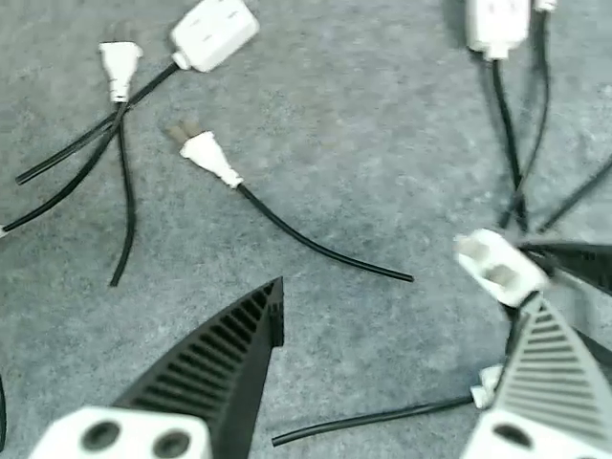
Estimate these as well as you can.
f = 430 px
<question>Which is farther out, the spot at (136,435) or the loose white plug seen at (206,154)?</question>
<answer>The loose white plug seen at (206,154).</answer>
<question>i need the depth for the spot at (26,193)
(in mm)</question>
<answer>306 mm.</answer>
<question>Range to the spot at (45,382) (mm)?</question>
<answer>307 mm.</answer>
<question>Quick one: depth of the spot at (321,213) (mm)?</question>
<answer>277 mm.</answer>
<question>is the spot at (174,148) closer than 700 mm to the camera
Write 1 for yes and 0 for no.</question>
<answer>1</answer>
<question>Depth to the spot at (182,39), please. (in mm)</question>
<answer>268 mm.</answer>
